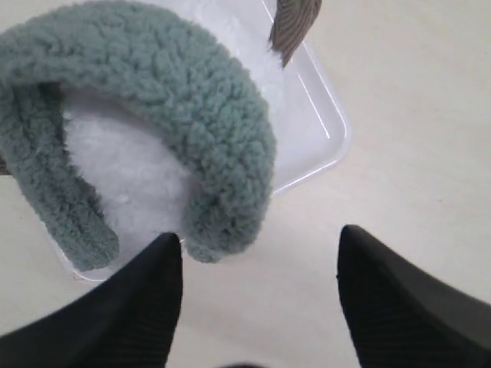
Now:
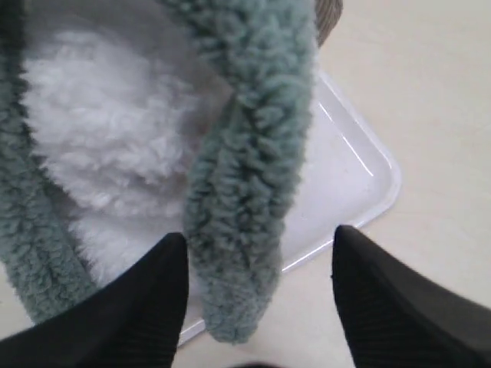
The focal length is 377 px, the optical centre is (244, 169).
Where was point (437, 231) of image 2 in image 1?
[371, 184]
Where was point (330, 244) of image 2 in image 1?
[286, 190]
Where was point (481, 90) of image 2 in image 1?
[437, 60]
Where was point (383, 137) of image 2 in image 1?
[344, 100]
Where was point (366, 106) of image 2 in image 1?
[335, 69]
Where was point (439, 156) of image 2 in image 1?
[387, 120]
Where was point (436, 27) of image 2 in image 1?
out of view
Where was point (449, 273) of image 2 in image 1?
[372, 215]
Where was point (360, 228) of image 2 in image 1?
[312, 178]
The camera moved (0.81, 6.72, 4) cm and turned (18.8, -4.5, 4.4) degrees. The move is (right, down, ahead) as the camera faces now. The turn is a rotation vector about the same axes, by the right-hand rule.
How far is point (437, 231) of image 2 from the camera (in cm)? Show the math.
Same point in image 1: (371, 184)
Lens distortion: small
Corrected for the turn = (371, 184) rotated by (-18.8, 4.5, -4.4) degrees = (421, 304)
Disparity in y = 304 − 231 = 73 px
Pixels from centre = 304 − 169 = 135 px
Depth = (focal length × move down − pixels from centre × move ahead) ÷ disparity = (377 × 6.72 − 135 × 4) ÷ 73 = (2533.44 − 540) ÷ 73 = 1993.44 ÷ 73 = 27.3 cm
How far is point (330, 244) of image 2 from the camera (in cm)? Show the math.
Same point in image 1: (286, 190)
Lens distortion: small
Corrected for the turn = (286, 190) rotated by (-18.8, 4.5, -4.4) degrees = (328, 317)
Disparity in y = 317 − 244 = 73 px
Pixels from centre = 317 − 169 = 148 px
Depth = (focal length × move down − pixels from centre × move ahead) ÷ disparity = (377 × 6.72 − 148 × 4) ÷ 73 = (2533.44 − 592) ÷ 73 = 1941.44 ÷ 73 = 26.6 cm
